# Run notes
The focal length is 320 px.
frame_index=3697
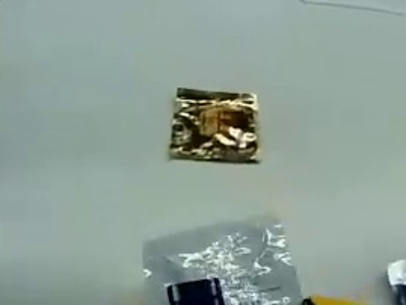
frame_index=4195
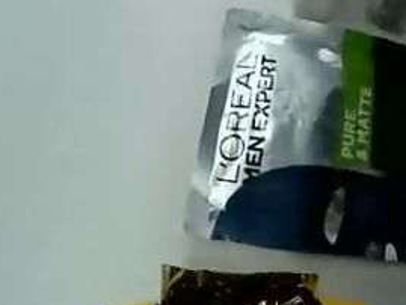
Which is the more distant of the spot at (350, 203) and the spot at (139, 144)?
the spot at (139, 144)

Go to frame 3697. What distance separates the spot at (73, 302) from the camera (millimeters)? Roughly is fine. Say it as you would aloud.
one hundred fifty-five millimetres

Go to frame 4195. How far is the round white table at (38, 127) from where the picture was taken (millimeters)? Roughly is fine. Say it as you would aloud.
one hundred sixty-two millimetres

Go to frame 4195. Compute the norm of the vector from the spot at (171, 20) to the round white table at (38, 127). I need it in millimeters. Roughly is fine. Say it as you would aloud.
ninety-six millimetres

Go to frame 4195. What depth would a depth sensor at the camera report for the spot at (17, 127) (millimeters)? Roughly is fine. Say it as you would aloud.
one hundred sixty-four millimetres

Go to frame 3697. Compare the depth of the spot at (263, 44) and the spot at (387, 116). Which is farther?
the spot at (263, 44)

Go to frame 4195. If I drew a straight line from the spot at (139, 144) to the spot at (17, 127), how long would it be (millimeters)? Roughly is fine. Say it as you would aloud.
seventy-nine millimetres

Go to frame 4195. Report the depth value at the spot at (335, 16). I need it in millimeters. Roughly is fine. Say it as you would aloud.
one hundred fifty-three millimetres

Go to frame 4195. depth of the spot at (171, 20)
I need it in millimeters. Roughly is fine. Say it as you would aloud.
one hundred seventy millimetres

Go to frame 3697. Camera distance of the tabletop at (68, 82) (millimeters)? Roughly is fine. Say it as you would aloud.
two hundred sixty-four millimetres

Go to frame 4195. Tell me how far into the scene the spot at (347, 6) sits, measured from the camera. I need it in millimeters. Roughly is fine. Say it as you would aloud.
one hundred sixty millimetres

